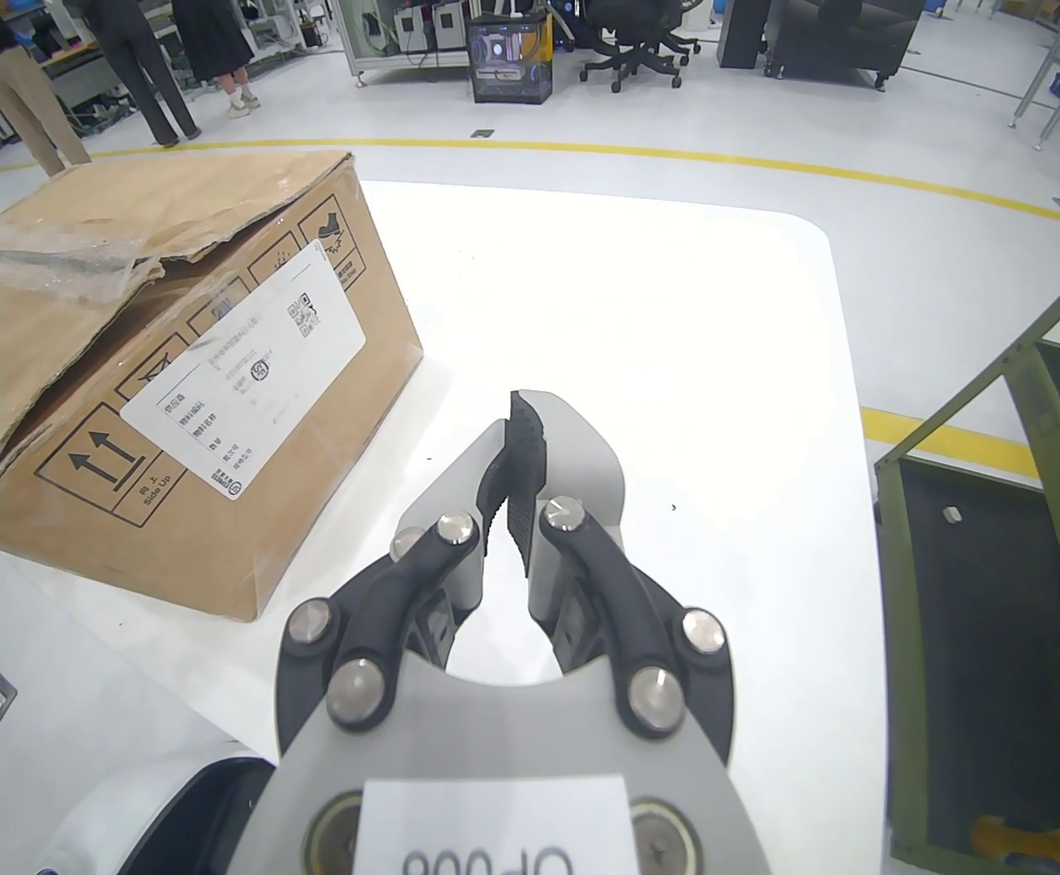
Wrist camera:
Reading the photo right to left like a line of Arabic text, do you come to the box at (97, 326) before or after the photo's centre?
After
Would the centre of the photo get closer to the box at (97, 326) if the box at (97, 326) were nudged slightly leftward?
No
